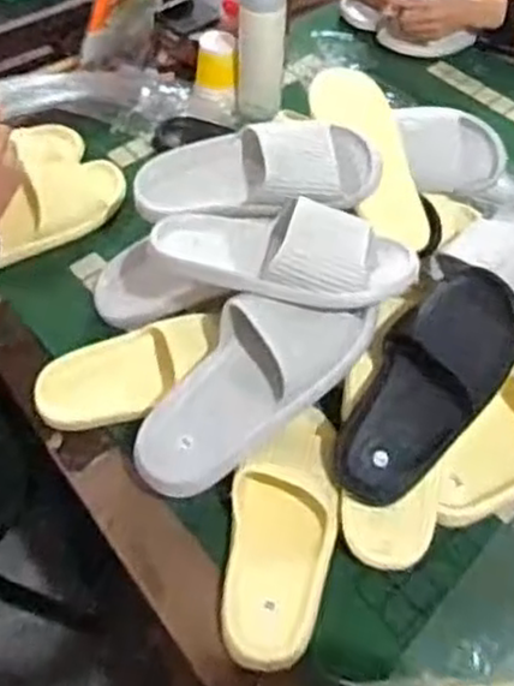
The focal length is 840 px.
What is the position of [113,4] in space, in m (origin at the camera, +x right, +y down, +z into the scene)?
(-0.195, -0.454, 1.072)

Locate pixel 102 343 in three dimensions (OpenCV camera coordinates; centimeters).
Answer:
(-16.3, -0.3, 90.5)

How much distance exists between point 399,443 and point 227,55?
2.086ft

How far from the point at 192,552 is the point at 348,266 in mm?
292

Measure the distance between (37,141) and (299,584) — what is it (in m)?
0.658

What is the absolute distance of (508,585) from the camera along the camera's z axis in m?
0.782

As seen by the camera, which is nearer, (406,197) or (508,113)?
(406,197)

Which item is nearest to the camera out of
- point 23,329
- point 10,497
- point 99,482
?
point 99,482

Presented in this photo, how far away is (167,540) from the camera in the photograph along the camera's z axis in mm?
809

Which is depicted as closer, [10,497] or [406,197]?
[406,197]

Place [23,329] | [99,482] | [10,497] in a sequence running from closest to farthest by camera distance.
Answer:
[99,482] → [23,329] → [10,497]

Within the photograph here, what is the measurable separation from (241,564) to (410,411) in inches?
7.87

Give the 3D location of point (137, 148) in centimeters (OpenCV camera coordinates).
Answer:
(-16.1, -26.1, 110.5)

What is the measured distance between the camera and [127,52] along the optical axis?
1168 millimetres

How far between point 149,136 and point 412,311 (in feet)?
1.599

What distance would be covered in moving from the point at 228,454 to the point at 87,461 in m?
0.162

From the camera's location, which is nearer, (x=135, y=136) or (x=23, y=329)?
(x=23, y=329)

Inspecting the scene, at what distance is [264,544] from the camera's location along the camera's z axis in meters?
0.795

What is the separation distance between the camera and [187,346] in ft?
2.877

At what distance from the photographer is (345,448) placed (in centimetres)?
80.4

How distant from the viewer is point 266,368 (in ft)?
2.637

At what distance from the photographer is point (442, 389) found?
79.3cm

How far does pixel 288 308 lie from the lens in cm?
80.0
